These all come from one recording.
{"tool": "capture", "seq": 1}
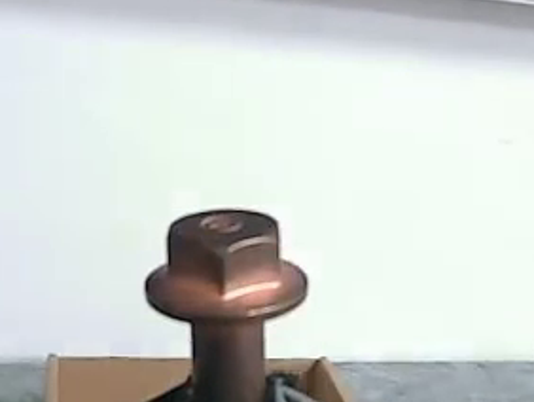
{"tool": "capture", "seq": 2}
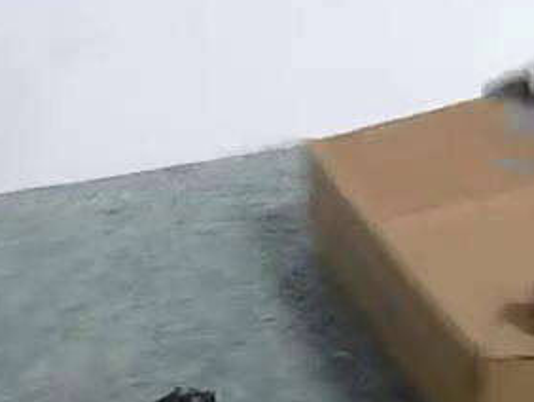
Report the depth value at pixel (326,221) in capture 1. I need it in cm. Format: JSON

{"estimate_cm": 56.3}

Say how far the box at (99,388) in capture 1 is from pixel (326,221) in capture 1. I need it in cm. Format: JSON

{"estimate_cm": 19.4}

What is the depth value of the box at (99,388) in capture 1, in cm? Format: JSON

{"estimate_cm": 44.5}

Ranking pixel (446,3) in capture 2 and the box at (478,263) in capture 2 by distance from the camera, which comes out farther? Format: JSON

{"estimate": "pixel (446,3) in capture 2"}

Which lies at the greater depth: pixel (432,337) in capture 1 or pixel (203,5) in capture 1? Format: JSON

{"estimate": "pixel (432,337) in capture 1"}

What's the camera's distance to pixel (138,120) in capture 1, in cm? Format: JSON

{"estimate_cm": 50.1}

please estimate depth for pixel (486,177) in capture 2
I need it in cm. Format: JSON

{"estimate_cm": 39.4}

